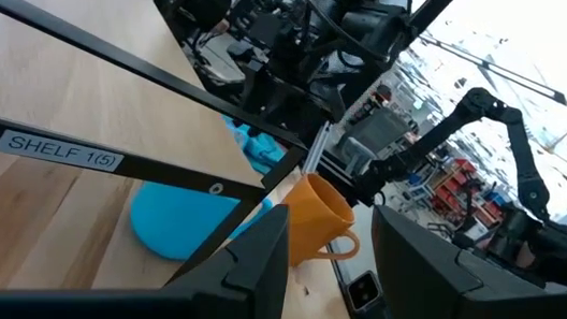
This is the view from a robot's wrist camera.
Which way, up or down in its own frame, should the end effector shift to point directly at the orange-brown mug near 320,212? The gripper should go down.
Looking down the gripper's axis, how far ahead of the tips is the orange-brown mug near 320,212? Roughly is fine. About 11 in, forward only.
